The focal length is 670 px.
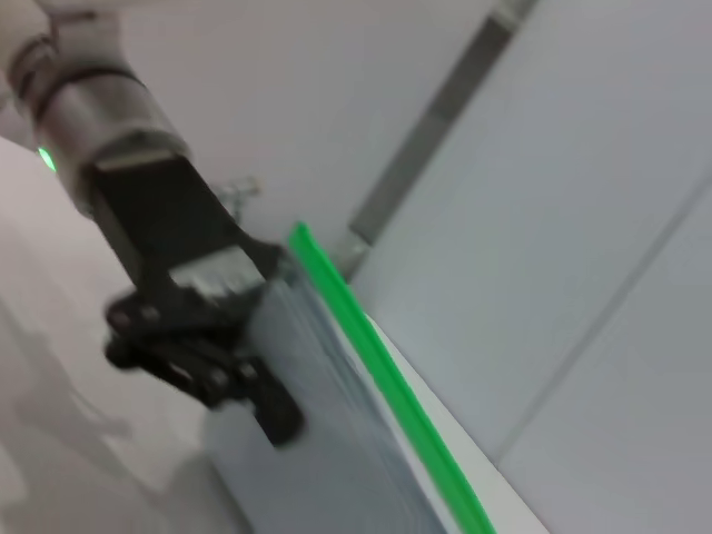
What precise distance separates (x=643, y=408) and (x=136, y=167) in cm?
50.5

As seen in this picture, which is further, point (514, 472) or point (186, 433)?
point (514, 472)

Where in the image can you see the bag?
(324, 444)

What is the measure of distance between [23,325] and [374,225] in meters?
0.632

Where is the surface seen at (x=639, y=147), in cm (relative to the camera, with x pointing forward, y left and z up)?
(68.7, -27.9, 12.3)

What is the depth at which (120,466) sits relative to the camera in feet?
1.107

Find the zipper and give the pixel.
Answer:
(378, 357)

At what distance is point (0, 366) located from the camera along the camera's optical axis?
356 millimetres

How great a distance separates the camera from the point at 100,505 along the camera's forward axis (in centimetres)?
30.9

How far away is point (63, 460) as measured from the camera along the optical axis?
0.321 meters

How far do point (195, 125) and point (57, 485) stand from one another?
57.0 cm

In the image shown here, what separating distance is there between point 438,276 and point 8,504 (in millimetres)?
629

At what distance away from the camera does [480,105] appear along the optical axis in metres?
0.898

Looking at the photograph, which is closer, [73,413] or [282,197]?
[73,413]

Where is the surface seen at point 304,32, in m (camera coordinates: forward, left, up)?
(0.816, 0.071, 0.284)

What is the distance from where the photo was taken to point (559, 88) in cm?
79.5

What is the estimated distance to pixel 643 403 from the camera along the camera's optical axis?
619mm

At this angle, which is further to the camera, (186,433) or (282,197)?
(282,197)

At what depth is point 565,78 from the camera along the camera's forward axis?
31.22 inches
